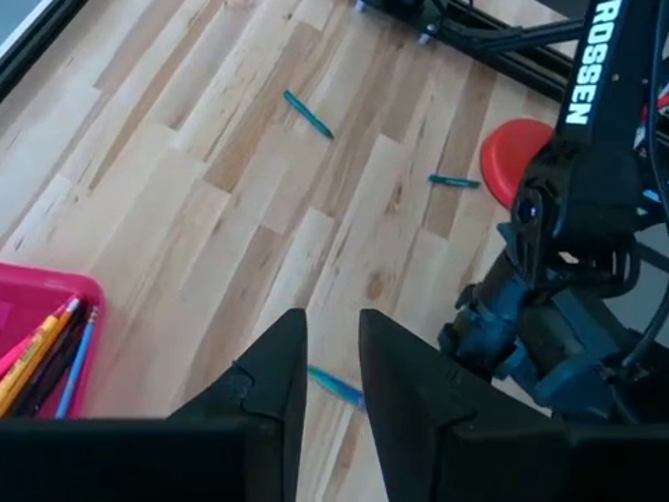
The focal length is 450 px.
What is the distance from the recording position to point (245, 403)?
0.205ft

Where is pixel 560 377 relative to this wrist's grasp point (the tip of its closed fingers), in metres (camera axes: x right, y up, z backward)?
(0.156, -0.068, -0.215)

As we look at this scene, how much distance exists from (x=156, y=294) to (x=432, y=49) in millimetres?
542

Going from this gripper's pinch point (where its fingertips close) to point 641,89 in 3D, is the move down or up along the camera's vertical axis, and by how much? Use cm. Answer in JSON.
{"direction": "up", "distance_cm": 13.4}

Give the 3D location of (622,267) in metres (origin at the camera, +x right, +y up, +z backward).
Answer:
(0.214, -0.012, -0.353)

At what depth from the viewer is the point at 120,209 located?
47.7 centimetres

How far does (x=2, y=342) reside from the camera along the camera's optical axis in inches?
15.68

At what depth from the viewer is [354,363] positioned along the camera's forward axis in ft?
1.641

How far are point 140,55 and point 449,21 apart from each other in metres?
0.453

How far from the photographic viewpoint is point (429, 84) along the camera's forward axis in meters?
0.674

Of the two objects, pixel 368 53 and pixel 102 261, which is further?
pixel 368 53

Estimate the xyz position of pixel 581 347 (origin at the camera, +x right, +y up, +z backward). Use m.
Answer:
(0.171, -0.068, -0.326)

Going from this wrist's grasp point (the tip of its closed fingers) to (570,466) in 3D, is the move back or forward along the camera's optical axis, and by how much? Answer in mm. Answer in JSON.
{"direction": "back", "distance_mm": 67}

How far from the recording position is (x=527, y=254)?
0.349m

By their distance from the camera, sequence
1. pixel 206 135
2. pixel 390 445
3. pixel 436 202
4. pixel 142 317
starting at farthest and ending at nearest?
pixel 436 202
pixel 206 135
pixel 142 317
pixel 390 445

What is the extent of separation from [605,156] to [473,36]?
0.441 m

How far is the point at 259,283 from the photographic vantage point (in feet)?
1.633

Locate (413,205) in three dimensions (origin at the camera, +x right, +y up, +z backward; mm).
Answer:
(100, 58, -594)

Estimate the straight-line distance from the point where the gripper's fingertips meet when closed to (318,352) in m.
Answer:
0.393

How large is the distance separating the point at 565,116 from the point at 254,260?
1.062ft

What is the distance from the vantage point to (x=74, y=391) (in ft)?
1.313

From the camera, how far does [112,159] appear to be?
49.2 centimetres

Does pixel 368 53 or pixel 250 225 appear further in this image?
pixel 368 53

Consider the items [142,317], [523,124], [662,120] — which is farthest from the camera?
[662,120]

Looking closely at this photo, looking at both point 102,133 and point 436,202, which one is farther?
point 436,202

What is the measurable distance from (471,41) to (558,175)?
1.477 ft

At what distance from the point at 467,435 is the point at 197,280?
0.448 metres
